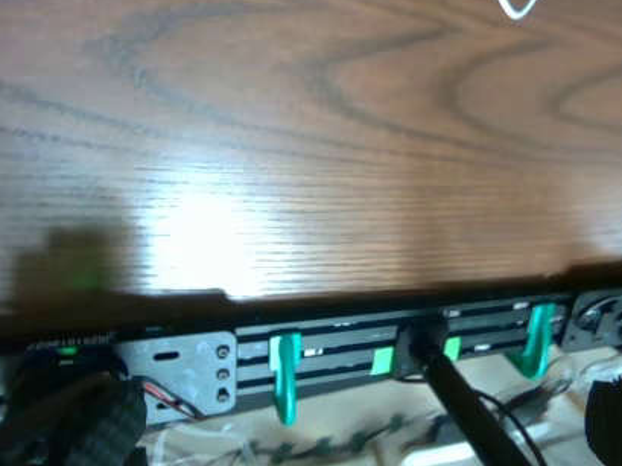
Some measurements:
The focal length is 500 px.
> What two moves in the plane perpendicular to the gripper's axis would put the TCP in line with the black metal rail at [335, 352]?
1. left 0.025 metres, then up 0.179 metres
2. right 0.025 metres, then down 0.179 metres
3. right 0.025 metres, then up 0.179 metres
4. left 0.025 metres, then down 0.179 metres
4. left 0.025 metres, then down 0.179 metres
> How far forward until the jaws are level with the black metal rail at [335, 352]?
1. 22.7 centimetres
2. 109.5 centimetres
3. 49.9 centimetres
1. 22.7 centimetres
